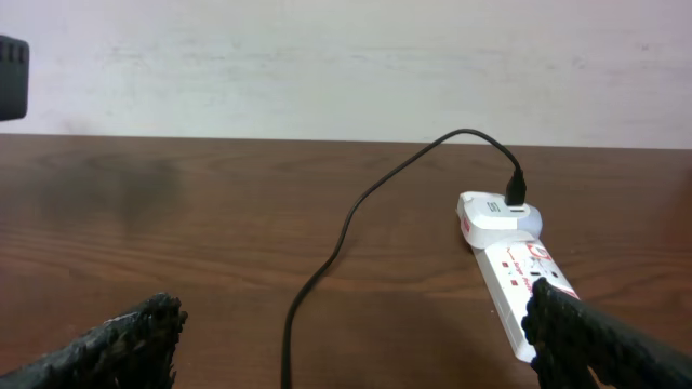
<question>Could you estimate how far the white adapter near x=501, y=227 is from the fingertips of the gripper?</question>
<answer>273 millimetres.</answer>
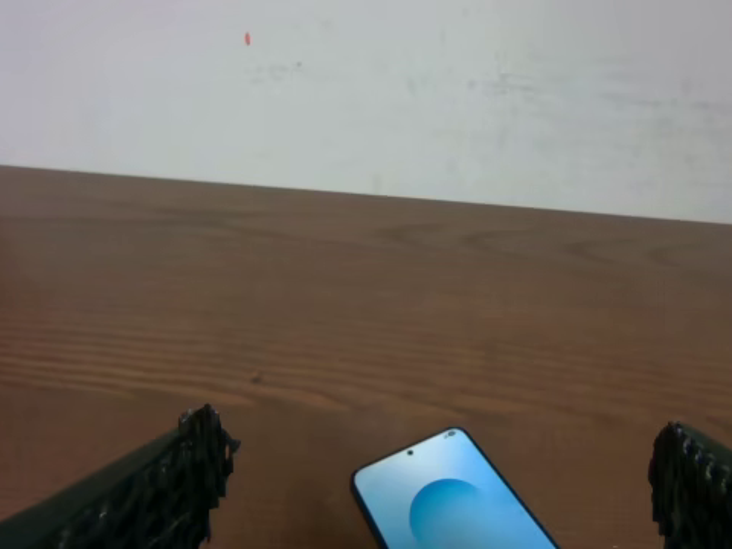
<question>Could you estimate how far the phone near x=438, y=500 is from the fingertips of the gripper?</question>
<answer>182 millimetres.</answer>
